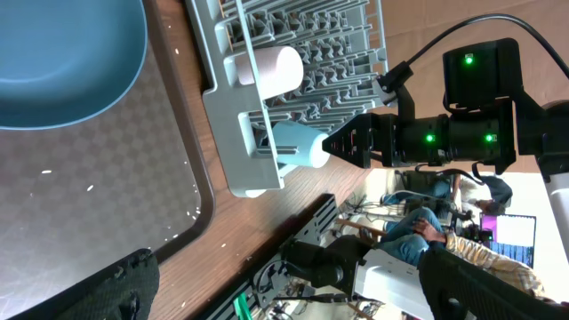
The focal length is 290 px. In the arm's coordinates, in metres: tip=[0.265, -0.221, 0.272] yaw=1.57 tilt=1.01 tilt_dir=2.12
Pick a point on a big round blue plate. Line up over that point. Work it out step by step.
Big round blue plate: at (74, 40)
Spot straight below the gripper: (38, 196)
Offset right in the image ≈ 0.024 m
Offset up in the image ≈ 0.149 m
Image right, in the arm's axes = (cos(yaw), sin(yaw)) = (cos(1.57), sin(1.57)) = (0.001, 1.000)
Image up, in the arm's axes = (-sin(yaw), cos(yaw)) = (-1.000, 0.001)
Move = offset right × image right + offset up × image up = 0.024 × (0.001, 1.000) + 0.149 × (-1.000, 0.001) = (-0.149, 0.024) m
New position = tip + move = (0.265, -0.221) + (-0.149, 0.024) = (0.116, -0.197) m
Length of the move = √((-0.149)² + 0.024²) = 0.151 m
Lined up before moving (within 0.02 m)? 0.151 ≥ 0.02, so no
